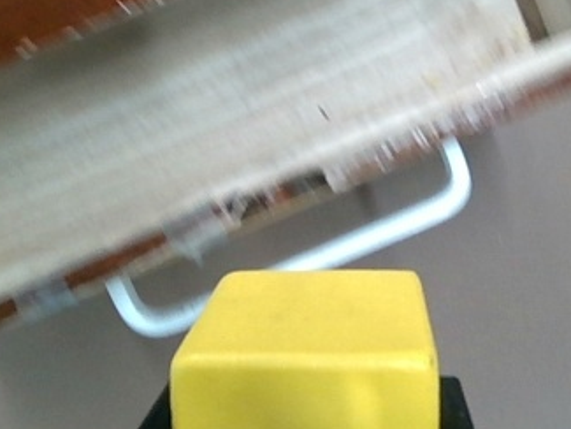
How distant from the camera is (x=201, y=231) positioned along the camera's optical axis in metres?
0.251

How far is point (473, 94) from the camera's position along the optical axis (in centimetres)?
29.3

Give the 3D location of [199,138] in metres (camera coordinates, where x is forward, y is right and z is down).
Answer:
(0.336, -0.041, -0.038)

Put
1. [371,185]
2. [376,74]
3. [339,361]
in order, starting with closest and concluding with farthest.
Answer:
[339,361], [376,74], [371,185]

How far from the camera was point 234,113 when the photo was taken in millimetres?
334

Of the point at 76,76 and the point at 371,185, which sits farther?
the point at 371,185

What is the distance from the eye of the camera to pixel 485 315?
1.535 ft

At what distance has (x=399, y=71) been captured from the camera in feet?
1.086

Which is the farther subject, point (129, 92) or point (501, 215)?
point (501, 215)

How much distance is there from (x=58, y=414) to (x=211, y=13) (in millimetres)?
294

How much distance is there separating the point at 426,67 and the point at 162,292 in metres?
0.235

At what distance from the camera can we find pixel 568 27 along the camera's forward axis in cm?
30.1

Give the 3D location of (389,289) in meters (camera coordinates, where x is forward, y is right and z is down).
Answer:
(0.162, 0.025, 0.018)

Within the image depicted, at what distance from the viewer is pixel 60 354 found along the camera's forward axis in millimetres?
472

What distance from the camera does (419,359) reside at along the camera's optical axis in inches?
5.06

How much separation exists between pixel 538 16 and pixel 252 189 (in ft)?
0.584

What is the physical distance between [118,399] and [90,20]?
0.303 meters

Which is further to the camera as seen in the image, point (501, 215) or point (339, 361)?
point (501, 215)

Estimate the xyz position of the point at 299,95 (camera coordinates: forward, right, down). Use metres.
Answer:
(0.333, 0.007, -0.059)

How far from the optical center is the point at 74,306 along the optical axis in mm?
469

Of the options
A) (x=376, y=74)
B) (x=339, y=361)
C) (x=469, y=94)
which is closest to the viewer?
(x=339, y=361)

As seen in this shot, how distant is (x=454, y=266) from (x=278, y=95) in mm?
202

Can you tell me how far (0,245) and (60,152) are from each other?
5.3 centimetres
